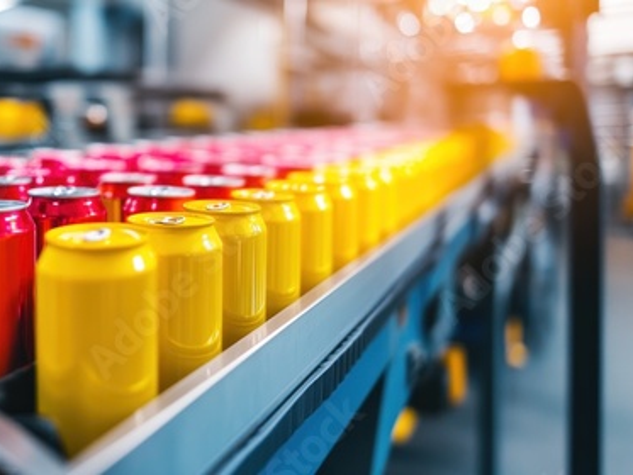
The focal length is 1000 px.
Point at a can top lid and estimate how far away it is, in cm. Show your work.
Pixel: (95, 236)
Opposite edges: (44, 238), (146, 236)
Size in pixels = √((146 - 44)² + (238 - 236)²) = 102 px
Physical size ≈ 5.8 cm
Depth = focal length · physical size / size in pixels = 1000 · 5.8 / 102 = 56.9 cm
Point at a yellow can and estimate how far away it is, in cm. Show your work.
Pixel: (95, 328)
Opposite edges: (82, 448), (100, 223)
Size in pixels = √((100 - 82)² + (448 - 223)²) = 226 px
Physical size ≈ 12.5 cm
Depth = focal length · physical size / size in pixels = 1000 · 12.5 / 226 = 55.3 cm
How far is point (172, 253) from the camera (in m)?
0.614
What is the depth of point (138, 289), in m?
0.560
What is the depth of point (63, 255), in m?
0.555
